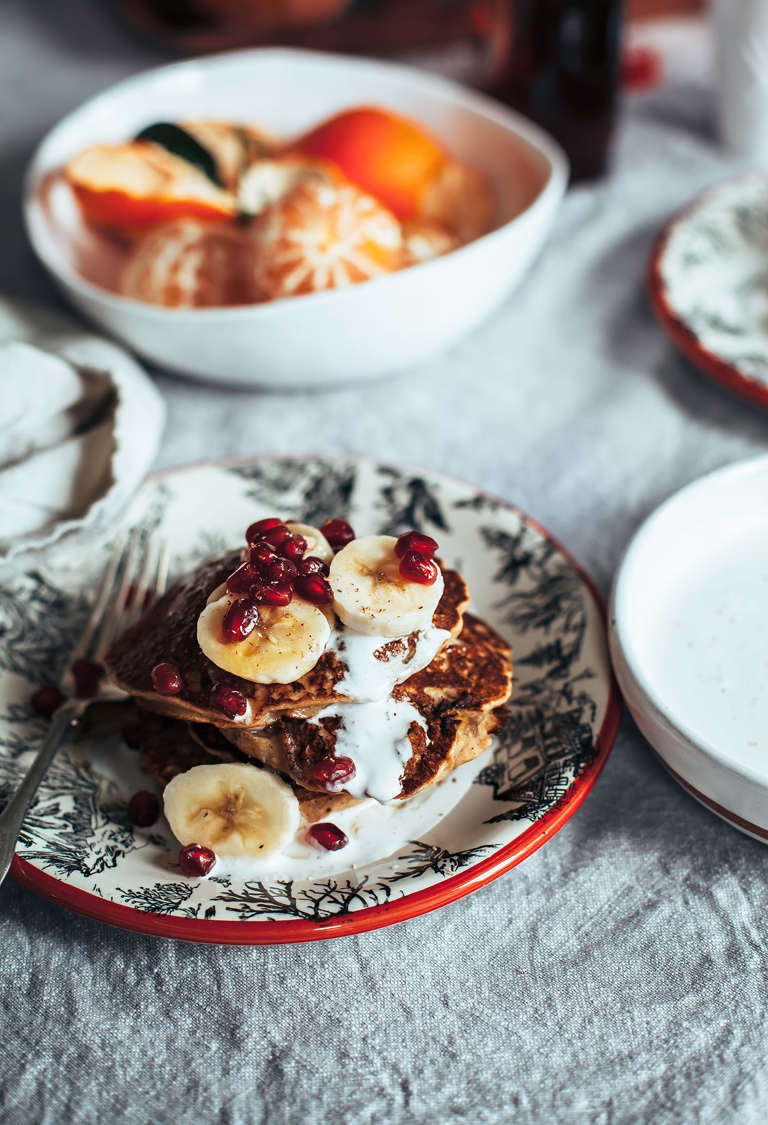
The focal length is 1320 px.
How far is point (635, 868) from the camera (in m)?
0.345
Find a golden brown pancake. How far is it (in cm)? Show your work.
Pixel: (203, 673)
Endpoints: (105, 663), (456, 636)
Size in pixels = sqrt((456 - 105)**2 + (663 - 636)**2) = 352 px
Physical size ~ 9.4 cm
Distance from the camera = focal length * physical size / size in pixels = 1320 * 9.4 / 352 = 35.2 cm
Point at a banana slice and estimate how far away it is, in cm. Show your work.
Pixel: (232, 810)
Endpoints: (163, 799), (299, 820)
Size in pixels = sqrt((299 - 163)**2 + (820 - 799)**2) = 138 px
Physical size ~ 3.5 cm
Distance from the camera = focal length * physical size / size in pixels = 1320 * 3.5 / 138 = 33.5 cm
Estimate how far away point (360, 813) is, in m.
0.348
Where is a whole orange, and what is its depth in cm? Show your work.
Pixel: (379, 155)
Endpoints: (314, 129), (434, 178)
Size in pixels = sqrt((434 - 314)**2 + (178 - 129)**2) = 130 px
Physical size ~ 5.2 cm
Distance from the camera = focal length * physical size / size in pixels = 1320 * 5.2 / 130 = 52.8 cm
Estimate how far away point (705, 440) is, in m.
0.461
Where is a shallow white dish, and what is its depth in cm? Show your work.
Pixel: (330, 315)
Endpoints: (28, 221), (551, 221)
Size in pixels = 551 - 28 = 523 px
Physical size ~ 19.1 cm
Distance from the camera = focal length * physical size / size in pixels = 1320 * 19.1 / 523 = 48.2 cm
